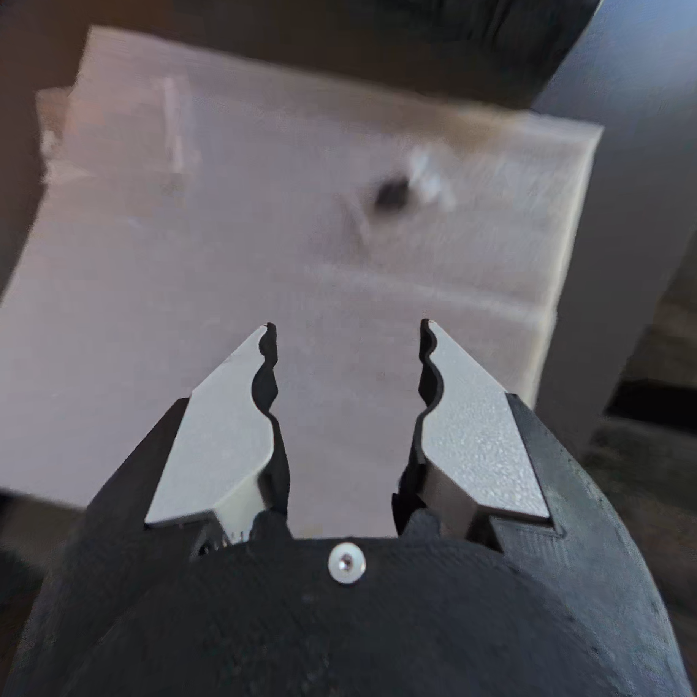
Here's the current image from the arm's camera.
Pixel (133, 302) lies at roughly 7.3 inches from the camera.
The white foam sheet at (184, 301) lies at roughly 7.3 inches from the camera.
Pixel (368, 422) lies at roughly 7.0 inches from the camera.
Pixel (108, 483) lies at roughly 2.6 inches from the camera.
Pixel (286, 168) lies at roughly 7.3 inches from the camera.
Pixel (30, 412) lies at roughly 7.4 inches from the camera.
